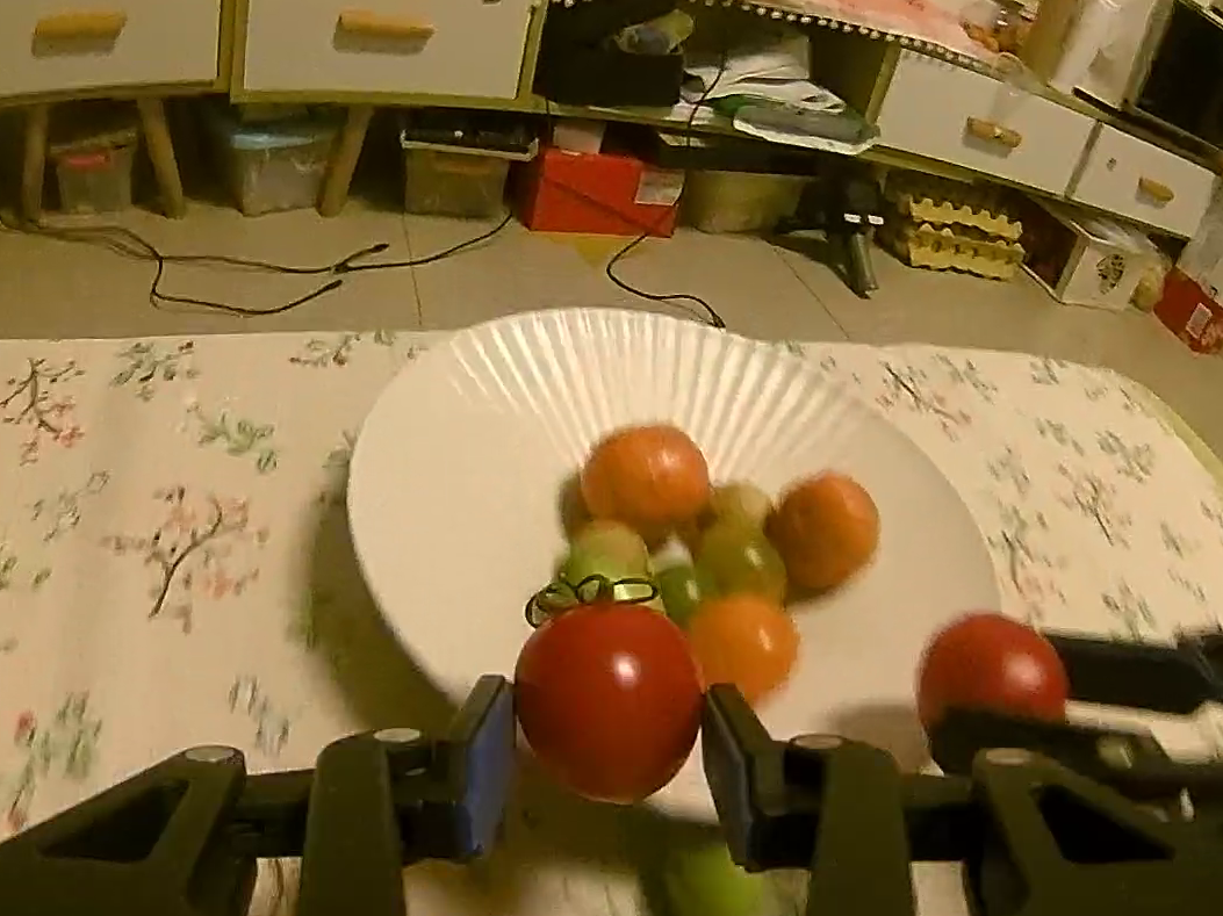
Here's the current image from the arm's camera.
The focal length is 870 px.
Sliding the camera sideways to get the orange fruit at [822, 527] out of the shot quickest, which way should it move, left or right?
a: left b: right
a
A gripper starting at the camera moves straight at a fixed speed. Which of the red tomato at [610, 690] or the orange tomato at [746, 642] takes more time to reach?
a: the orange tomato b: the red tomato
a
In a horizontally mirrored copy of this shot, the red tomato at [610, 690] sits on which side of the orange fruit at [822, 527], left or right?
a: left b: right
b
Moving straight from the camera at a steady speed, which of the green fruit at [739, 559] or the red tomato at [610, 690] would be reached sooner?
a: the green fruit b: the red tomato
b
